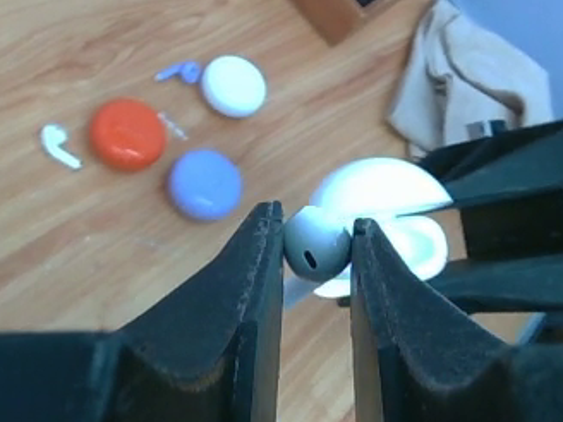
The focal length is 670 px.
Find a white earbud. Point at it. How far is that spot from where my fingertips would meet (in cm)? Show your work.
Where the fingertips would meet: at (316, 226), depth ≈ 14.9 cm
White earbud: at (314, 235), depth ≈ 14.1 cm
Forward = object depth − fingertip depth = 14.1 − 14.9 = -0.8 cm
Right of the fingertips ≈ 0.0 cm
Down from the fingertips ≈ 0.1 cm
Straight-line distance = √(forward² + right² + down²) = √((-0.8)² + 0.0² + 0.1²) = 0.8 cm
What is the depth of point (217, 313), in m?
0.088
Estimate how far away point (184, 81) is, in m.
0.495
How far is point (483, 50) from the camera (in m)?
0.667
